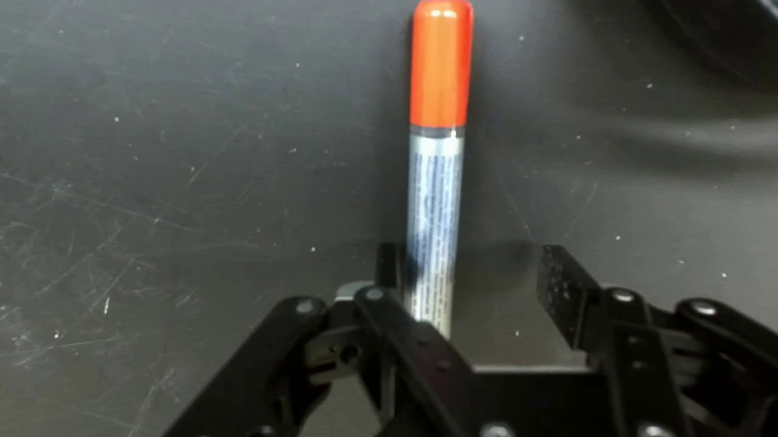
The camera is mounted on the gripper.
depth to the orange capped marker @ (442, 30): 13 centimeters
